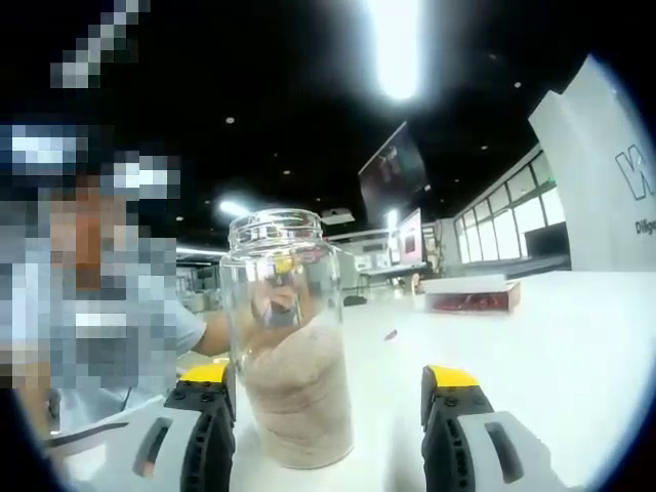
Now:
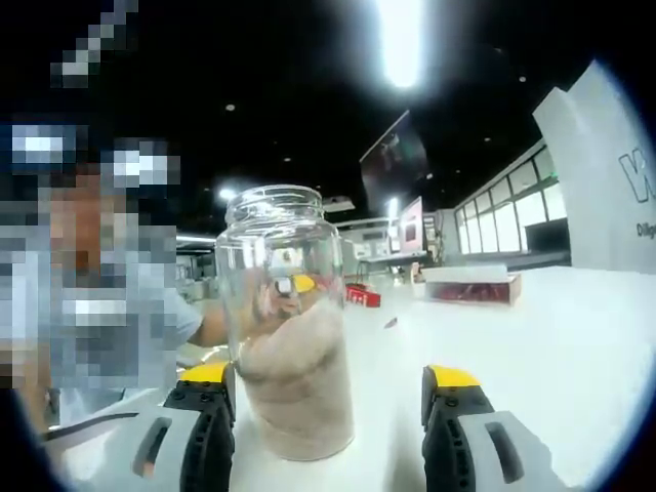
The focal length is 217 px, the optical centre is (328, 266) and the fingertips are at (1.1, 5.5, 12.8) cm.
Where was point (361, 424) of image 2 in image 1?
[360, 434]
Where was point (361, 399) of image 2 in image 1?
[361, 409]
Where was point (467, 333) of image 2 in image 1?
[466, 343]
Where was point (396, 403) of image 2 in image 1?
[395, 413]
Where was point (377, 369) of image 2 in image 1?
[377, 380]
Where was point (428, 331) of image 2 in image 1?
[428, 342]
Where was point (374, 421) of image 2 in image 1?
[374, 431]
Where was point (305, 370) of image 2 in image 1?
[306, 382]
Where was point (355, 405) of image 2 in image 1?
[354, 415]
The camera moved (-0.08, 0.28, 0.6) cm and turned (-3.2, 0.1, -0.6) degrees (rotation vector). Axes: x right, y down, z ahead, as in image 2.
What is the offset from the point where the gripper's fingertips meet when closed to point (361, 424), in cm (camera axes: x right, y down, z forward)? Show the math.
Match in image 1: (360, 434)
Lens distortion: too large to triangulate
Estimated depth ~ 13.4 cm
Right of the camera ~ 2.6 cm
Down from the camera ~ 12.2 cm
From the fingertips = (right, down, depth) - fingertips = (2.6, 12.2, 13.4) - (1.1, 5.5, 12.8) = (1.5, 6.7, 0.6) cm
Is that point where the fingertips would close? no
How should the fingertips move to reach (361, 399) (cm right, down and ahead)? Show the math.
Match in image 1: (361, 409)
Lens distortion: too large to triangulate
Estimated depth ~ 17.0 cm
Right of the camera ~ 3.0 cm
Down from the camera ~ 12.1 cm
From the fingertips = (right, down, depth) - fingertips = (3.0, 12.1, 17.0) - (1.1, 5.5, 12.8) = (1.9, 6.6, 4.2) cm
Is that point where the fingertips would close? no
